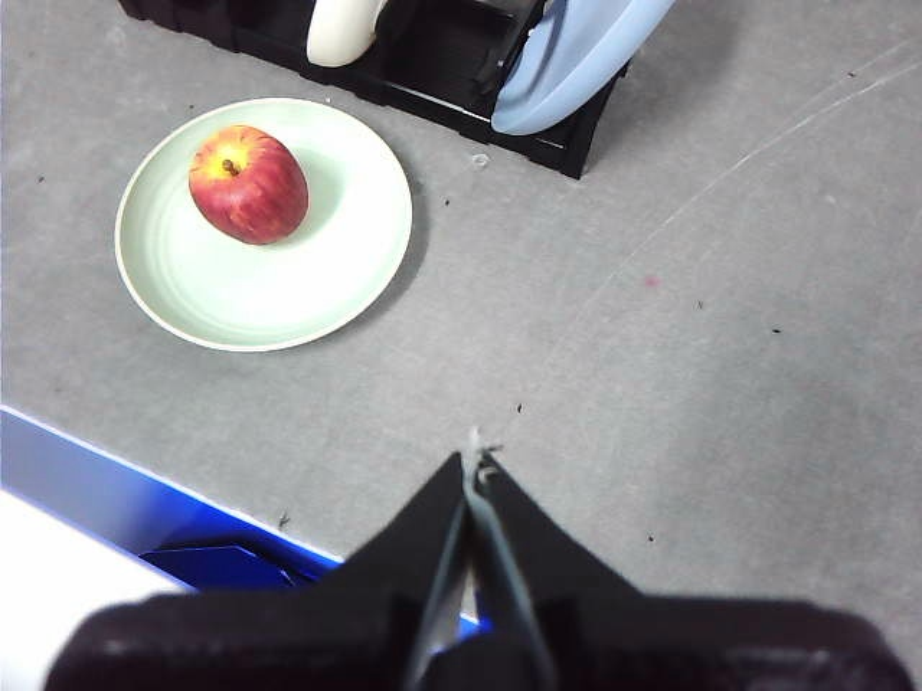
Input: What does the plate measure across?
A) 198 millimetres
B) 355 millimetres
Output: A) 198 millimetres
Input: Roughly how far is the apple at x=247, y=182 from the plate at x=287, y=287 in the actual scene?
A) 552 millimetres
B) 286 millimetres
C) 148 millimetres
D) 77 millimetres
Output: D) 77 millimetres
